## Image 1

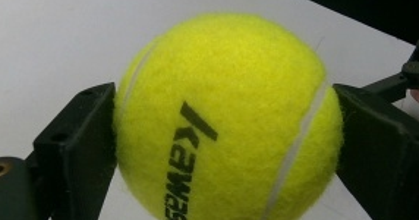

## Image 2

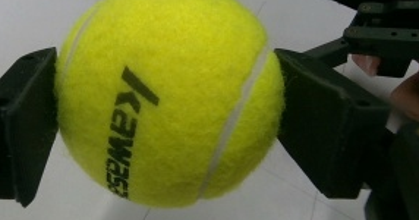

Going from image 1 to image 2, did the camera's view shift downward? yes
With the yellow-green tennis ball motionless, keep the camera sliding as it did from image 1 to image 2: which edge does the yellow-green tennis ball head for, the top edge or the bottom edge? the top edge
